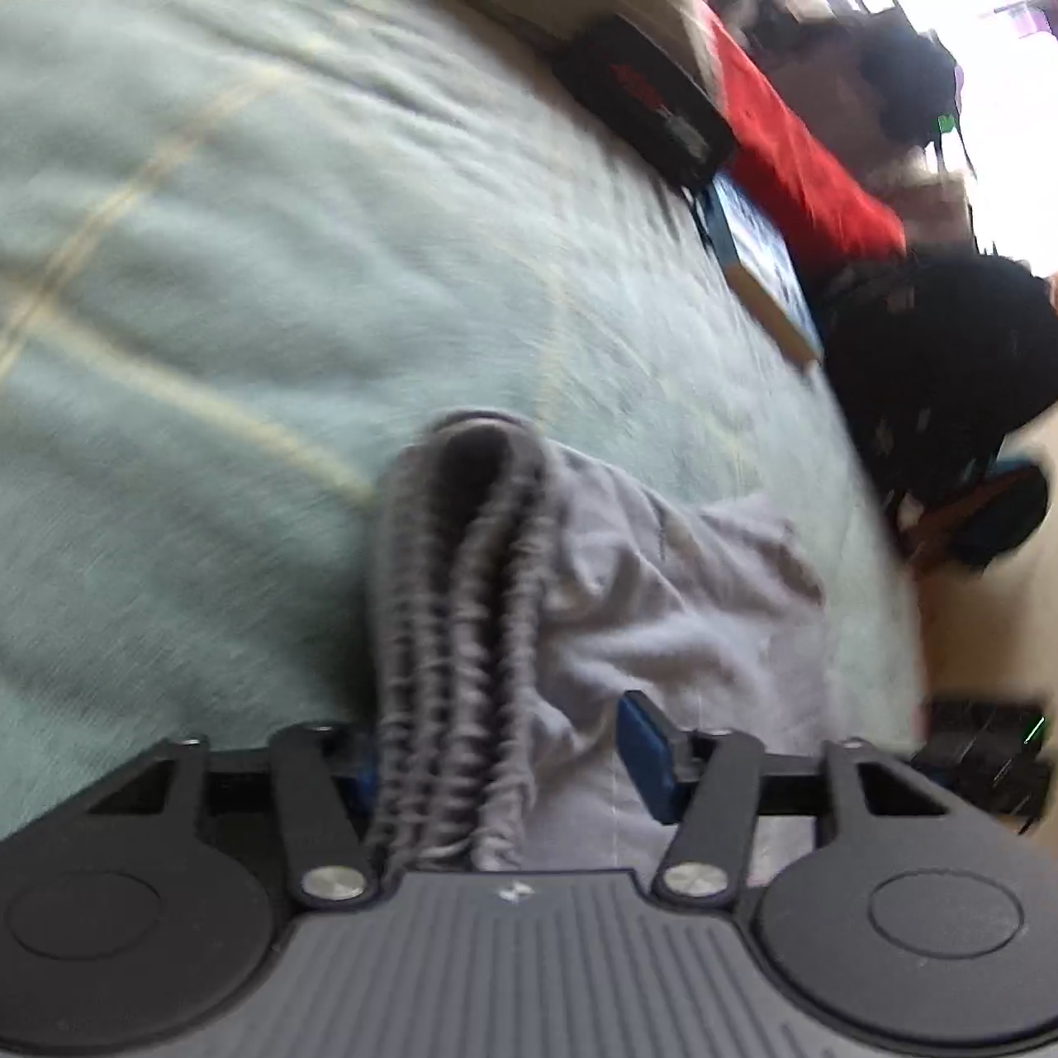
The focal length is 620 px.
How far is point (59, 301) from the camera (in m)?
0.100
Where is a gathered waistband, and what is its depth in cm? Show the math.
Pixel: (456, 628)
Edge pixels: (372, 647), (535, 663)
Size in pixels = sqrt((535 - 372)^2 + (663 - 647)^2) = 164 px
Real size ≈ 3.3 cm
Distance = focal length * real size / size in pixels = 620 * 3.3 / 164 = 12.5 cm
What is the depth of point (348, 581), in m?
0.139
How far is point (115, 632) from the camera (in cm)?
9.7
